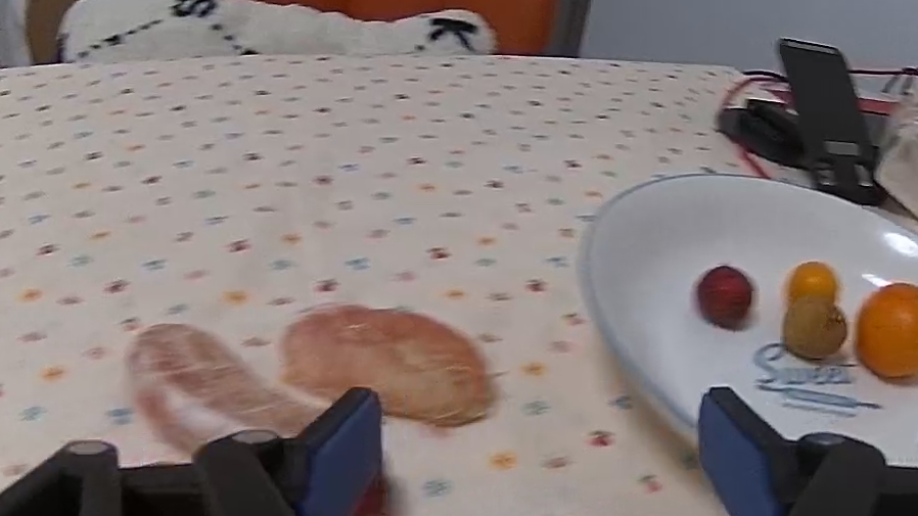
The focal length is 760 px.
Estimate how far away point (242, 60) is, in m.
0.48
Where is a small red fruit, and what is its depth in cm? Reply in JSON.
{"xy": [724, 293], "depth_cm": 30.4}
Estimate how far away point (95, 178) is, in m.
0.33
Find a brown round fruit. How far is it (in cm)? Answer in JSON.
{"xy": [815, 325], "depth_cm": 29.5}
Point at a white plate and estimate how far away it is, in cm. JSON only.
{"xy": [655, 237], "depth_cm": 32.5}
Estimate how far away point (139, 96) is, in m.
0.41
